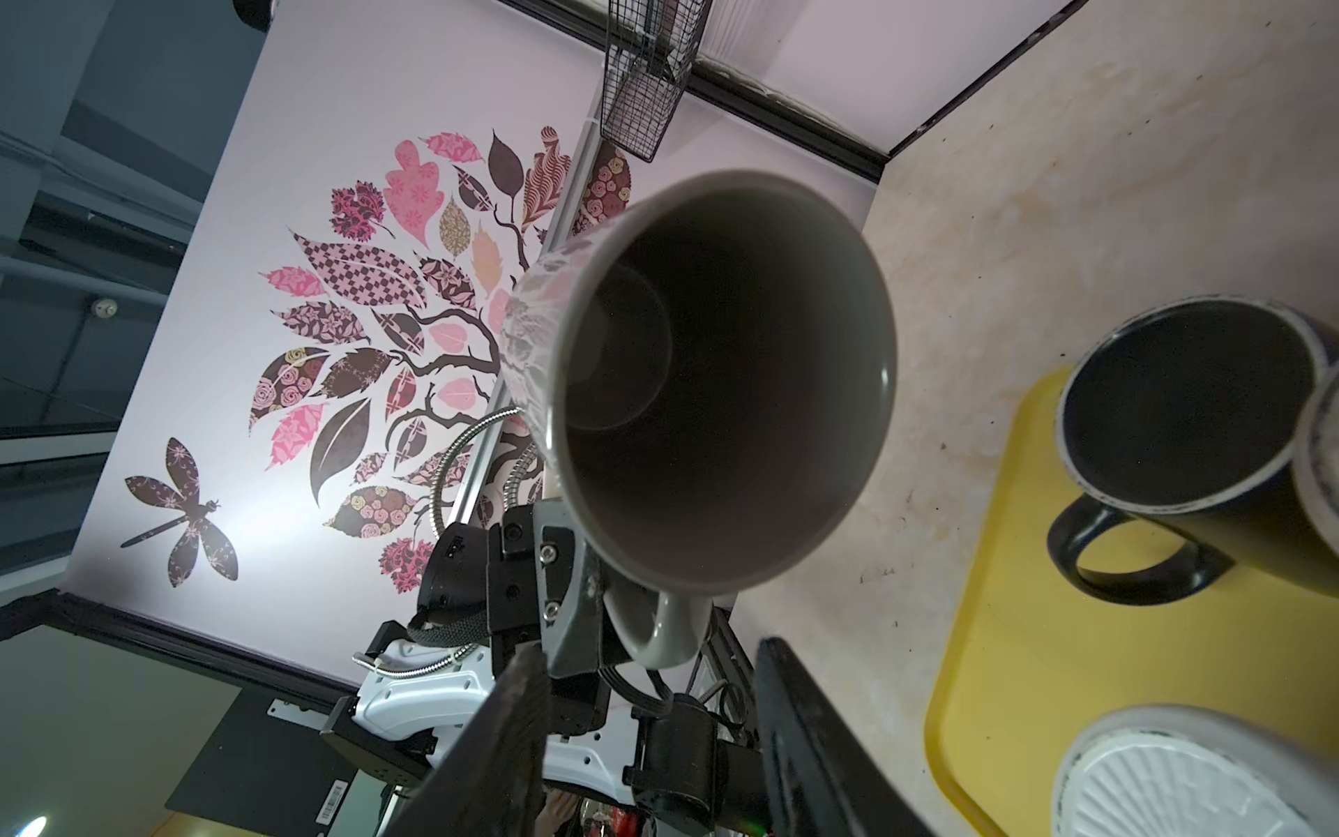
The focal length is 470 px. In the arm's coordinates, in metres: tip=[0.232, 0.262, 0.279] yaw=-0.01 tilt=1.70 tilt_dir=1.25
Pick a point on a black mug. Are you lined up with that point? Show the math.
Black mug: pixel (1188, 405)
Going straight down, the gripper lands: below the picture
Error right in the picture ≈ 0.113 m
Error up in the picture ≈ 0.075 m
Picture right, in the arm's axes = (cos(yaw), sin(yaw)) = (cos(-0.01), sin(-0.01)) = (1.000, -0.010)
Picture up, in the arm's axes = (-sin(yaw), cos(yaw)) = (0.010, 1.000)
Move = error right * picture right + error up * picture up = 0.113 * (1.000, -0.010) + 0.075 * (0.010, 1.000) = (0.114, 0.074) m
New position = tip + move = (0.232, 0.262) + (0.114, 0.074) = (0.346, 0.336) m
Distance to move = sqrt(0.114^2 + 0.074^2) = 0.136 m
Lined up (within 0.02 m)? 0.136 >= 0.02, so no
